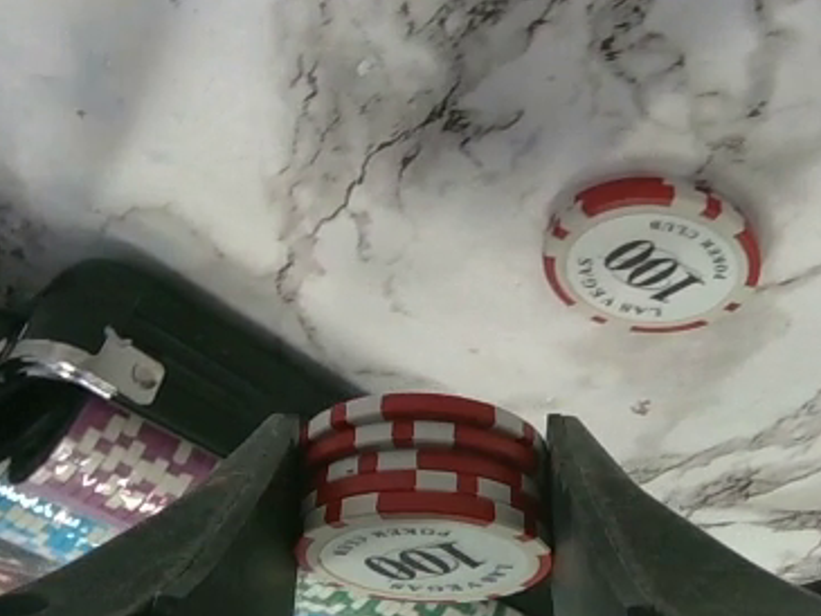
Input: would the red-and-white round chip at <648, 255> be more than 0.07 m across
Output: no
